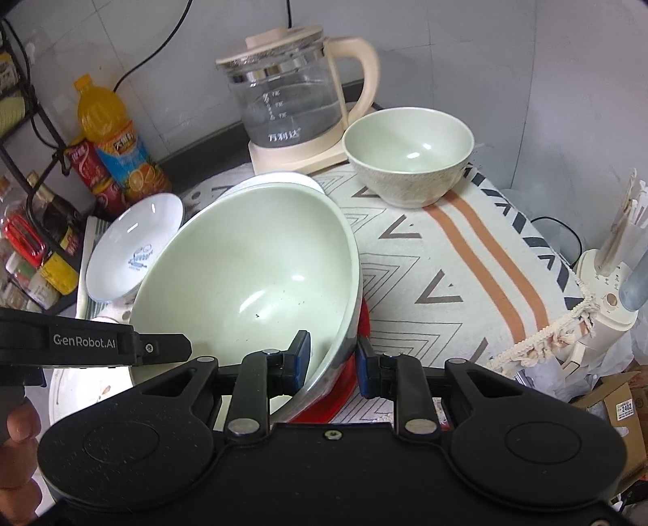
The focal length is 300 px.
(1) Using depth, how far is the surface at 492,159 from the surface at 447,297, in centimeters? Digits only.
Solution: 76.0
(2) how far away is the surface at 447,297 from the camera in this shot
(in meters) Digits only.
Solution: 0.263
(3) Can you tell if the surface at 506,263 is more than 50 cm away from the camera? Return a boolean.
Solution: False
